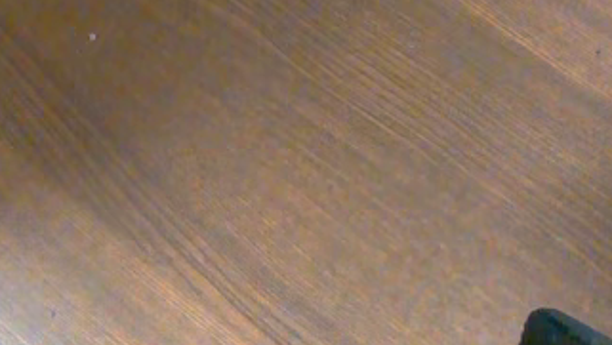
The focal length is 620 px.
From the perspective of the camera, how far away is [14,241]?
428 mm

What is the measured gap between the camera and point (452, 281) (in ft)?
1.424

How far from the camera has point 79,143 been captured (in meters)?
0.437

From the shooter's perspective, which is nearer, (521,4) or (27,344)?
(27,344)

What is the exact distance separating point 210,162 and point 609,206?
271 mm

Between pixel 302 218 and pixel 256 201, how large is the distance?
0.034m

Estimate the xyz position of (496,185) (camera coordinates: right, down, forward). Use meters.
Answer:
(0.128, 0.008, 0.442)

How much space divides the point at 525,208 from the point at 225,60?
23.1 cm

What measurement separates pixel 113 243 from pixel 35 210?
6.3 centimetres

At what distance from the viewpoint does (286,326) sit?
1.402 feet

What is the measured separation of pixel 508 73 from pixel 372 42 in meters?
0.096

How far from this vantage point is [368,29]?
0.453 m

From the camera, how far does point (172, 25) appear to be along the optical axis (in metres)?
0.449

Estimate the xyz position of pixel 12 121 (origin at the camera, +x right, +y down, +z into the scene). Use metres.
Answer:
(-0.219, -0.038, 0.438)

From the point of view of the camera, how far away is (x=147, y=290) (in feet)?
1.400

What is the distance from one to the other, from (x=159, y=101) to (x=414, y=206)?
19.5 cm

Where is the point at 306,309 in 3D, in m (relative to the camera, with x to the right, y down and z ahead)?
(-0.002, 0.092, 0.429)

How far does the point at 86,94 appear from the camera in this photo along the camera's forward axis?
1.448ft

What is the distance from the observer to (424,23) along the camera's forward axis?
454 millimetres
